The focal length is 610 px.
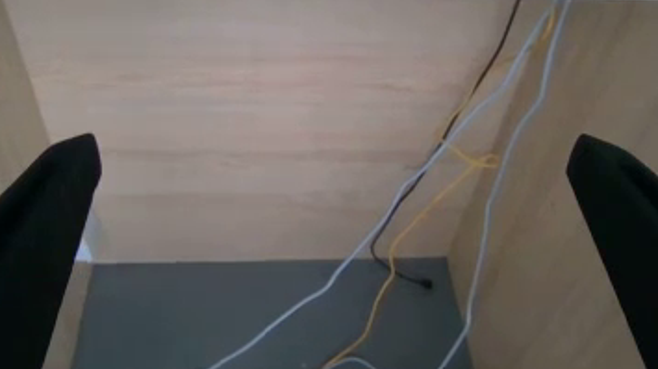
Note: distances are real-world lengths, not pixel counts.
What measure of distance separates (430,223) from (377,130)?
27.6 cm

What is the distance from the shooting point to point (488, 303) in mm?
1070

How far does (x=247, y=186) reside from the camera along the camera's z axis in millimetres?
1072

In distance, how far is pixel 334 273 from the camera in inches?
48.05

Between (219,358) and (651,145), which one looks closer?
(651,145)

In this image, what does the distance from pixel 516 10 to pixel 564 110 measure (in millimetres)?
152

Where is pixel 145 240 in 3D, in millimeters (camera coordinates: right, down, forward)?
(-355, 110, 1162)

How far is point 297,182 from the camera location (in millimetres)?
1074

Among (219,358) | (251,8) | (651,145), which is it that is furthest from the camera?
(219,358)

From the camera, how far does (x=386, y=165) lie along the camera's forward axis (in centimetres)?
105.8

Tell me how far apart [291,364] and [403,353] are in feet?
0.680

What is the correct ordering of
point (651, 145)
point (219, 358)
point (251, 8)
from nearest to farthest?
point (651, 145) → point (251, 8) → point (219, 358)

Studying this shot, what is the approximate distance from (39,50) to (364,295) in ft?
2.379

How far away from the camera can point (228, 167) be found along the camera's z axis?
3.386 ft

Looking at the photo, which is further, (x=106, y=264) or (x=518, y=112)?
(x=106, y=264)

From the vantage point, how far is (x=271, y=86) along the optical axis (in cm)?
91.2

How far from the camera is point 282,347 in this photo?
3.693 ft

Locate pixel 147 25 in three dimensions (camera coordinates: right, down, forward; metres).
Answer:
(-0.247, -0.214, 0.812)

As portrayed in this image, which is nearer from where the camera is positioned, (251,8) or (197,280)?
(251,8)

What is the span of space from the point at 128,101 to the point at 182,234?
33.7 centimetres

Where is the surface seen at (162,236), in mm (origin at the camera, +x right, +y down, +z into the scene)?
(-321, 102, 1156)

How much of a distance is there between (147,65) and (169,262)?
0.479 m

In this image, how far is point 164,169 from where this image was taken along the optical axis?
1022 mm
